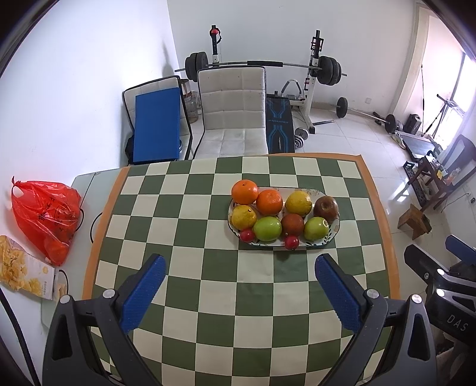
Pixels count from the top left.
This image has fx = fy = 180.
Quick one: the yellow fruit at (243,216) wider than 4 centimeters? Return a boolean.
True

To put the brownish apple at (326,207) where the small red fruit at (247,235) is, should it go right or left in the photo?
Left.

The location of the brownish apple at (326,207): how do I move the plate at (285,192) there, using the camera's left/right, up/down and forward/back?
Right 8.0 centimeters / down 3.6 centimeters / back 7.1 centimeters.

